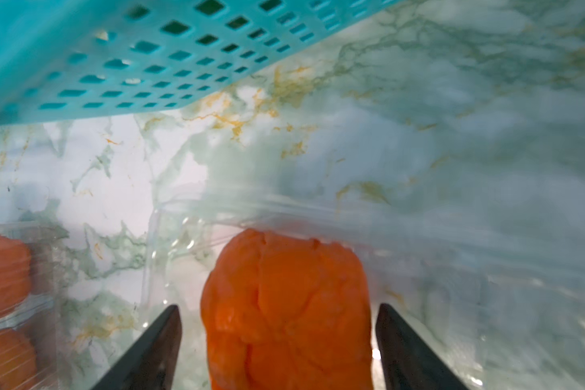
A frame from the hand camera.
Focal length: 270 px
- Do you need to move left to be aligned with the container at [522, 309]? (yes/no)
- No.
